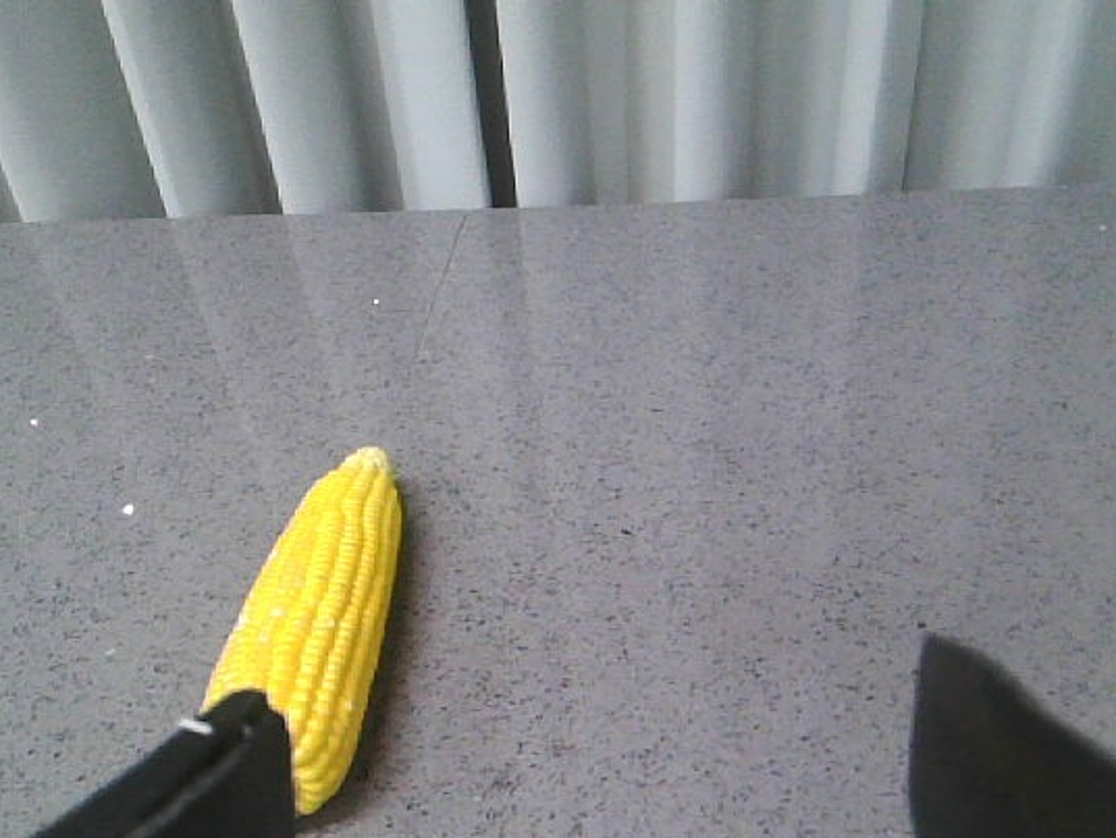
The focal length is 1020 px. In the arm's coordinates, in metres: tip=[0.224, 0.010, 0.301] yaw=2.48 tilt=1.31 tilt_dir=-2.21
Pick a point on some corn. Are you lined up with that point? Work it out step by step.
Corn: pixel (321, 622)
Going straight down, the gripper lands: below the picture
Offset right in the picture: about -0.108 m
Offset up in the picture: about 0.176 m
Picture right, in the arm's axes = (cos(yaw), sin(yaw)) = (cos(2.48), sin(2.48)) = (-0.789, 0.614)
Picture up, in the arm's axes = (-sin(yaw), cos(yaw)) = (-0.614, -0.789)
Move = offset right * picture right + offset up * picture up = -0.108 * (-0.789, 0.614) + 0.176 * (-0.614, -0.789) = (-0.023, -0.205) m
Target = tip + move = (0.224, 0.010) + (-0.023, -0.205) = (0.201, -0.195) m
Length of the move = sqrt((-0.023)^2 + (-0.205)^2) = 0.206 m
Lined up (within 0.02 m)? 0.206 >= 0.02, so no
